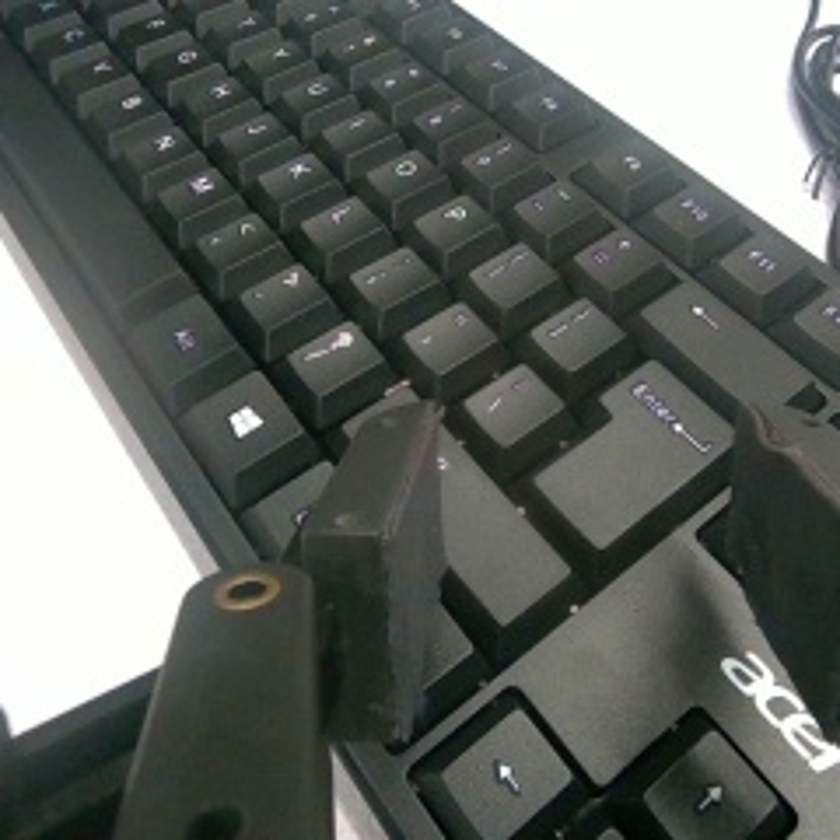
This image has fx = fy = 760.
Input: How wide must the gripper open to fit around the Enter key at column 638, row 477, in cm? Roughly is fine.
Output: Approximately 2 cm
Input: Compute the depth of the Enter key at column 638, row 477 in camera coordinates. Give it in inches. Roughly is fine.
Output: Approximately 5 in
